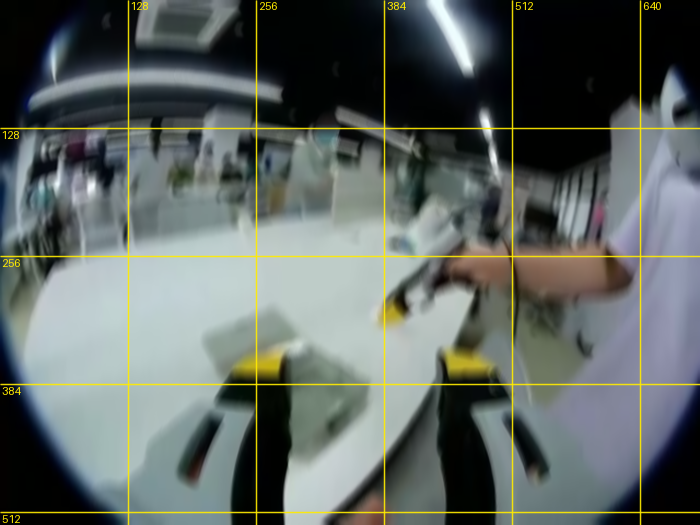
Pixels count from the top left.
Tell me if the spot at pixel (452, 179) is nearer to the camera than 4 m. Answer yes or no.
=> no
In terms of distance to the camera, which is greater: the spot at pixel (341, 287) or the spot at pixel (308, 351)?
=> spot at pixel (341, 287)
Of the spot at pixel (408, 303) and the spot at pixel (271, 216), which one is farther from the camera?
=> spot at pixel (271, 216)
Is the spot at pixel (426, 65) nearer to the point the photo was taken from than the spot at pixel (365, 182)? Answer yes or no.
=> no
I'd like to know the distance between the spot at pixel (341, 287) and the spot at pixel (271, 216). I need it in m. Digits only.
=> 2.79
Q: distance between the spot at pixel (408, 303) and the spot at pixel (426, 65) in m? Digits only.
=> 3.45
